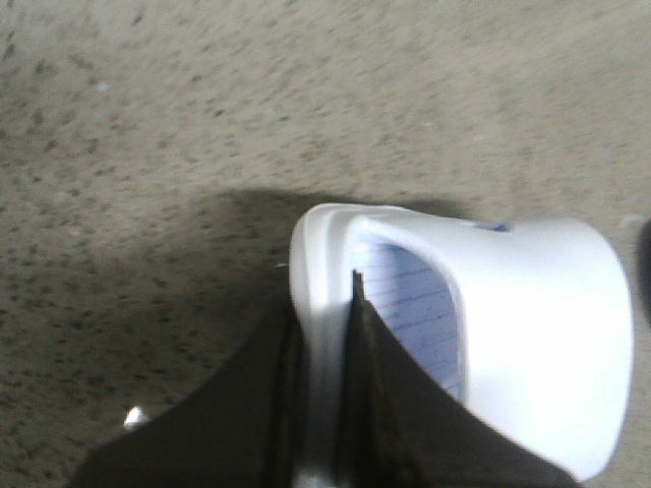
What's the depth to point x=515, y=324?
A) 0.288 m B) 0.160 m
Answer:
B
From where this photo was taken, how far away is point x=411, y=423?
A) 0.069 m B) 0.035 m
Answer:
A
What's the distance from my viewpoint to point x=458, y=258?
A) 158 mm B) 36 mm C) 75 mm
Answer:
A
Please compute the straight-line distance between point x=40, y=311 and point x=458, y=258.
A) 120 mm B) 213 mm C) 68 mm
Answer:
A
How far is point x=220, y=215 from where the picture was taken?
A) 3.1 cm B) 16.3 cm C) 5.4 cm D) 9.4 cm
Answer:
B
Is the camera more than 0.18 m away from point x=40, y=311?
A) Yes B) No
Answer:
B
